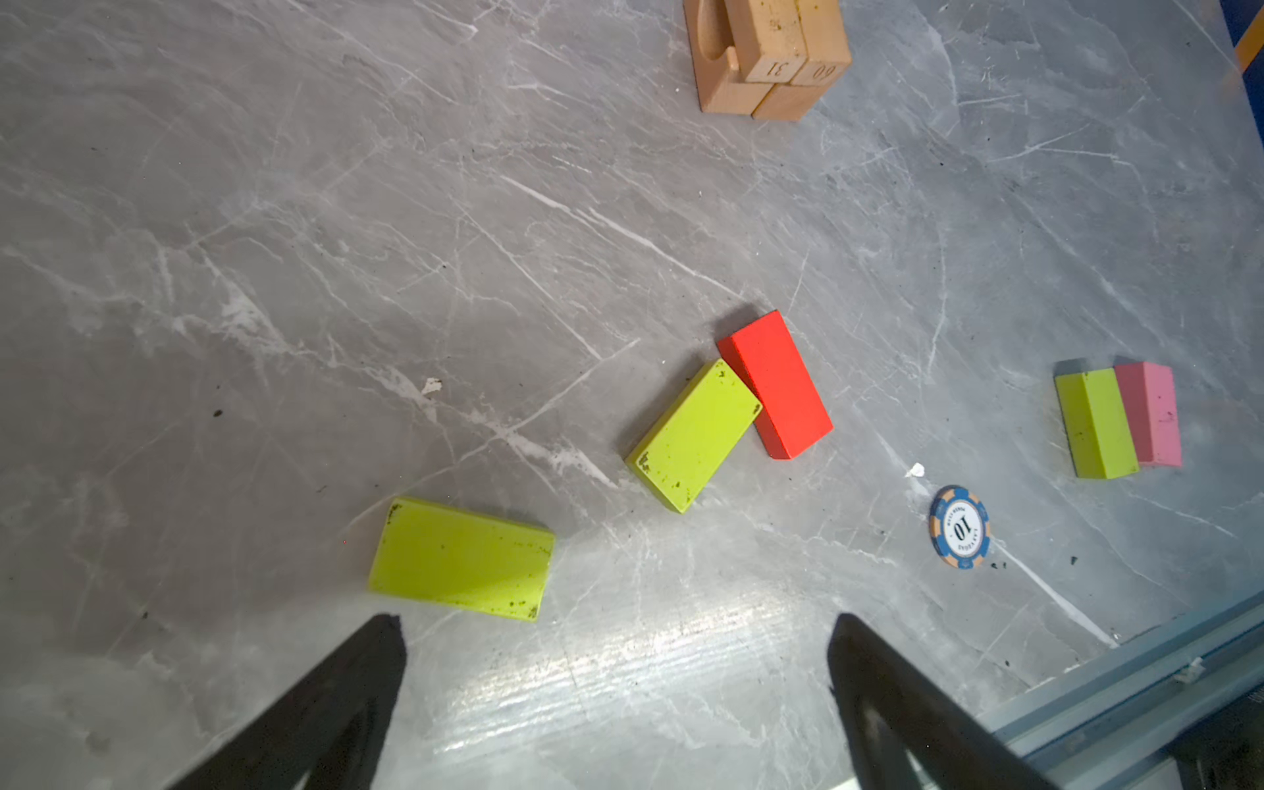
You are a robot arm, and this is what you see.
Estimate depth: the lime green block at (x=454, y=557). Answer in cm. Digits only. 15.9
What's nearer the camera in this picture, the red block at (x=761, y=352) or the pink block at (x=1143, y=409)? red block
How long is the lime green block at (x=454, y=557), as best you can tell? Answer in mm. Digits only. 60
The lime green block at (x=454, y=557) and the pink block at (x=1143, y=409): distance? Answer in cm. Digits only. 41.4
